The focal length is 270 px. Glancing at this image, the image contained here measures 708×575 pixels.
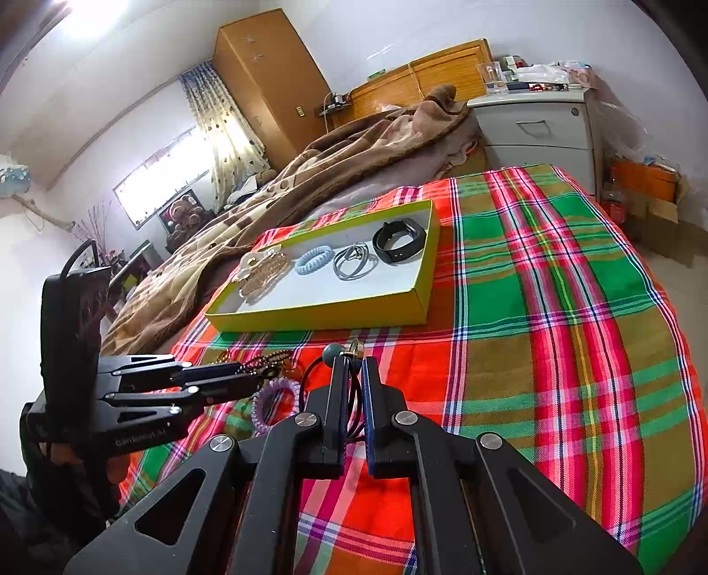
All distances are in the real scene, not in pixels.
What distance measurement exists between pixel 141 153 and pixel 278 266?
2.765m

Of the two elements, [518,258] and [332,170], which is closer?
[518,258]

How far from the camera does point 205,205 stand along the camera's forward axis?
225.2 cm

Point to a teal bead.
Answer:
(332,352)

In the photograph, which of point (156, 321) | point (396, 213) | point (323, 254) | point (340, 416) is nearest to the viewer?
point (340, 416)

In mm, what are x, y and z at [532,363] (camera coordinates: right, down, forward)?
(106, 39, 132)

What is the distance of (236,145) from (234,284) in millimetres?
2583

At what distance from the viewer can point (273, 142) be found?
2065 mm

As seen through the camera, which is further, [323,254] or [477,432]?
[323,254]

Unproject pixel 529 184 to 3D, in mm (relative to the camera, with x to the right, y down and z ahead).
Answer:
(225, -144, 273)

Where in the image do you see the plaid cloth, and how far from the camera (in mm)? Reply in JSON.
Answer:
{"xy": [554, 310], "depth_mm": 147}

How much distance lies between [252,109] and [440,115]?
1.966 metres

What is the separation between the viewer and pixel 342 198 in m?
0.651

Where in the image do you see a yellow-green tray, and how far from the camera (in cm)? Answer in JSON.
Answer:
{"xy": [328, 312], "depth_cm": 21.8}

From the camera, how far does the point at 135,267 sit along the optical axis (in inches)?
76.97

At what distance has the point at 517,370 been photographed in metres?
0.134

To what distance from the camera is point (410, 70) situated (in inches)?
41.64

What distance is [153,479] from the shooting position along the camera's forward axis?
0.171m

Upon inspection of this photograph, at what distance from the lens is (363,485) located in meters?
0.126

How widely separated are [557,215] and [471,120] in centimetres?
76.7
